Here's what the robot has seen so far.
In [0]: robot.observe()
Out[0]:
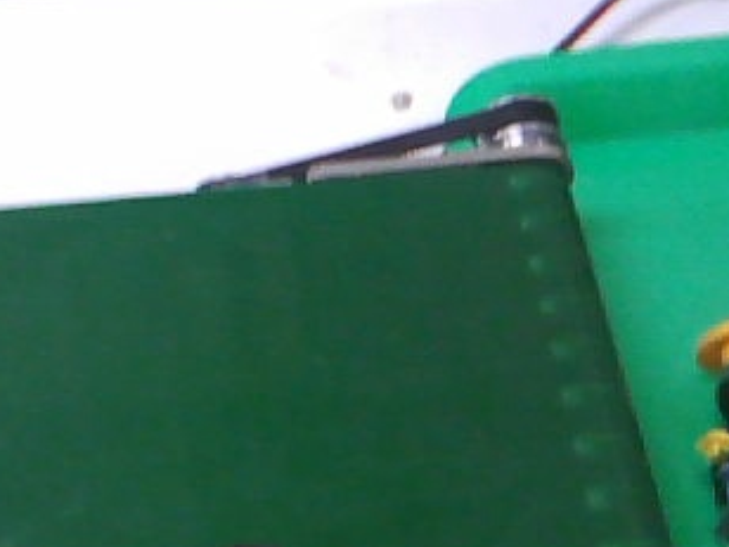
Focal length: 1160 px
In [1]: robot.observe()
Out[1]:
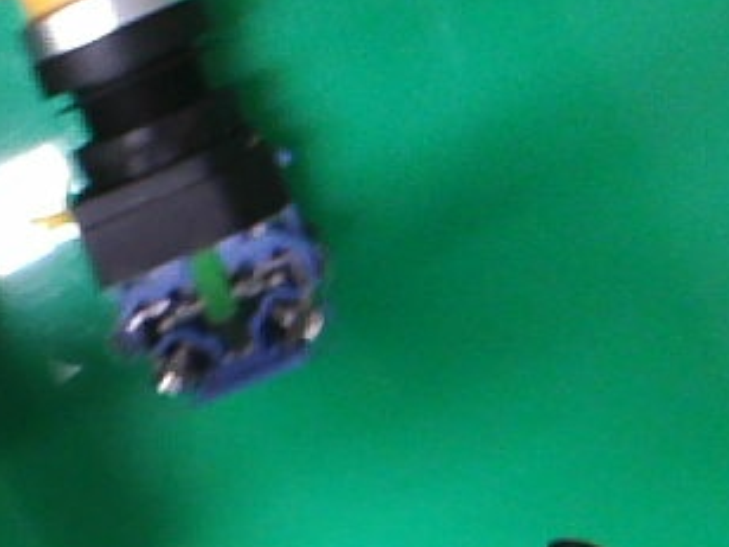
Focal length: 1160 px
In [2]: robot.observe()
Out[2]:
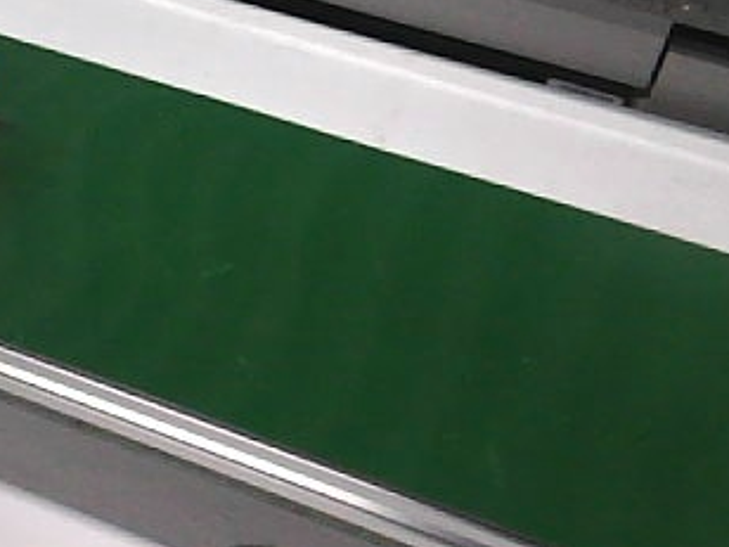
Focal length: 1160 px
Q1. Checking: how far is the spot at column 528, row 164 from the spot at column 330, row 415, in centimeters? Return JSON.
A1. {"estimate_cm": 22.5}

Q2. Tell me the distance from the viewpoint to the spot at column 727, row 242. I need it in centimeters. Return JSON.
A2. {"estimate_cm": 50.0}

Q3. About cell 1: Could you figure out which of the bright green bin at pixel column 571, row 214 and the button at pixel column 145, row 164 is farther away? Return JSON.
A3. {"estimate": "bright green bin"}

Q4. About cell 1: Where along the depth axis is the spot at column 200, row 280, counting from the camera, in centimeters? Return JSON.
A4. {"estimate_cm": 18.9}

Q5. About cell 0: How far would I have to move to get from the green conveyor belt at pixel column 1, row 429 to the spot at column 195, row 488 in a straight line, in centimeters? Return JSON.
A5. {"estimate_cm": 5.2}

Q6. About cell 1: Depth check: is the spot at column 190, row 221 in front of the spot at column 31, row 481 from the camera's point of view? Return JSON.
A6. {"estimate": true}

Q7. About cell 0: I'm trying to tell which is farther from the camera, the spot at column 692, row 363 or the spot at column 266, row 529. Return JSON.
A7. {"estimate": "spot at column 692, row 363"}

